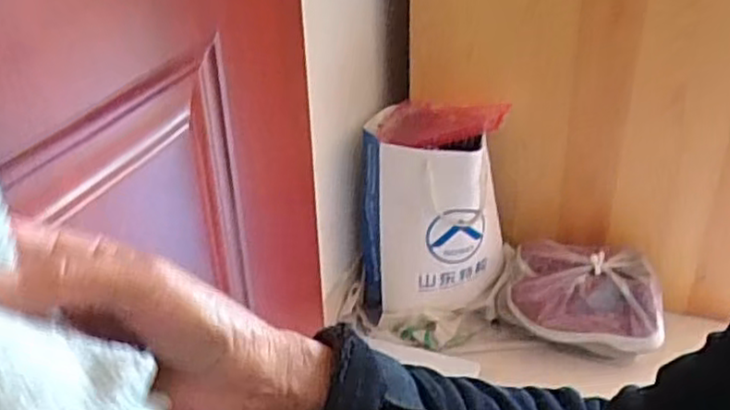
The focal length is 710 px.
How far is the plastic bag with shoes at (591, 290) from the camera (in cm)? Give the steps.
Edge pixels: (499, 292), (663, 312)
Physical span ≈ 28.7 cm
Apparent span = √((663 - 499)² + (312 - 292)²) = 165 px
Depth = focal length · physical span / apparent span = 710 · 28.7 / 165 = 123.5 cm
